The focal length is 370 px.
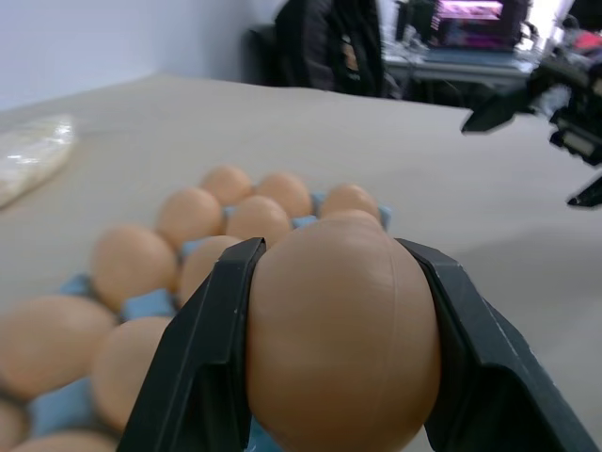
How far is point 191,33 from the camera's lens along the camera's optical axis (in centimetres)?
84.0

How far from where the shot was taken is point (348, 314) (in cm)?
6.3

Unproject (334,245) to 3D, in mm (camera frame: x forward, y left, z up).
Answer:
(72, -6, -3)

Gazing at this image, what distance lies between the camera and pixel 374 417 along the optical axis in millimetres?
60

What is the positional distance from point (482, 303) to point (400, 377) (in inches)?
0.82

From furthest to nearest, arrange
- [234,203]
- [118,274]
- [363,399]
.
[234,203]
[118,274]
[363,399]

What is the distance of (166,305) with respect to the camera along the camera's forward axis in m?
0.17

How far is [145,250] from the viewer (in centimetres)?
18.6

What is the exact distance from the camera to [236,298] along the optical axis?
2.67 inches

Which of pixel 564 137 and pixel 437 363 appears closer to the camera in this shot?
pixel 437 363

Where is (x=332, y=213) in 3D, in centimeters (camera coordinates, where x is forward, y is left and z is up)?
(24.3, -2.1, 0.9)

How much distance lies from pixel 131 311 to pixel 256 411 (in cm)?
12.6

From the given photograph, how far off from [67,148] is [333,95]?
1.604 feet

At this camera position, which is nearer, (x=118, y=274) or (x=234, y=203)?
(x=118, y=274)

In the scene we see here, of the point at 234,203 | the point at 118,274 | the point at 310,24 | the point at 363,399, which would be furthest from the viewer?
the point at 310,24

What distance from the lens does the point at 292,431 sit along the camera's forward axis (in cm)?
6.3

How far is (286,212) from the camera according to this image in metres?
0.25

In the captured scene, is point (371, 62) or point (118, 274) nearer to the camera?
point (118, 274)

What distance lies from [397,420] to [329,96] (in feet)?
2.35

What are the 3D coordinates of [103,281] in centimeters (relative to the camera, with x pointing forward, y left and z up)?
(18.5, 9.9, -2.7)

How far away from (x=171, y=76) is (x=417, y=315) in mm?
902

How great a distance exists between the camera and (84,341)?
5.54 inches
